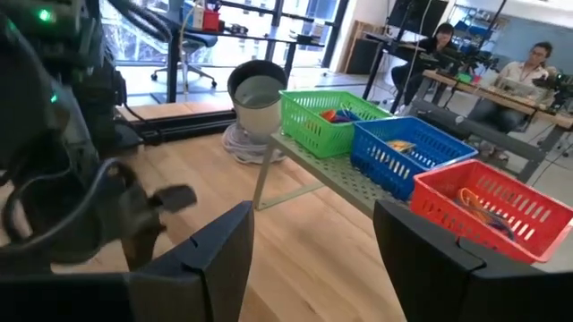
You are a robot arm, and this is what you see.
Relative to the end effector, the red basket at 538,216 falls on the right.
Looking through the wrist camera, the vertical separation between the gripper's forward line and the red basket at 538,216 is 113 millimetres down.
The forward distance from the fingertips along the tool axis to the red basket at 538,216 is 178 millimetres.
